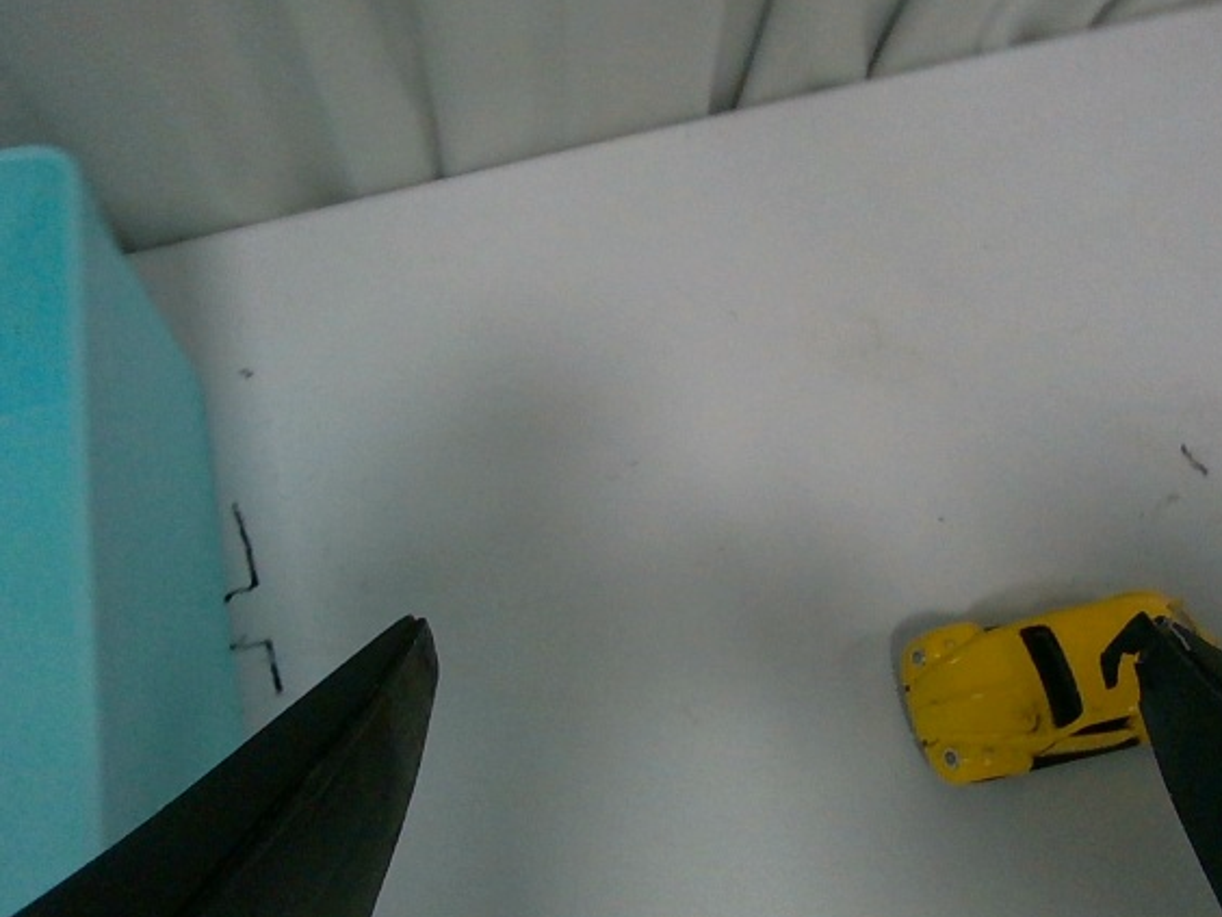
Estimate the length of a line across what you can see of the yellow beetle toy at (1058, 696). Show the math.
Actual size ≈ 4.4 cm
Edges: (1045, 615), (1069, 758)
Size in the image = √((1069 − 1045)² + (758 − 615)²) = 145 px
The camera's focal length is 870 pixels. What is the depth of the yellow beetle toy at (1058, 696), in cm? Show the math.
Distance = focal length × actual size / size in the image = 870 × 4.4 / 145 = 26.4 cm
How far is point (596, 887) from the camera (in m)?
0.26
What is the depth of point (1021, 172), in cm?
41.9
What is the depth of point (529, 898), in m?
0.25
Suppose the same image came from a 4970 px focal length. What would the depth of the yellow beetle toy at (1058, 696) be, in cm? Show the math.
Distance = focal length × actual size / size in the image = 4970 × 4.4 / 145 = 150.8 cm
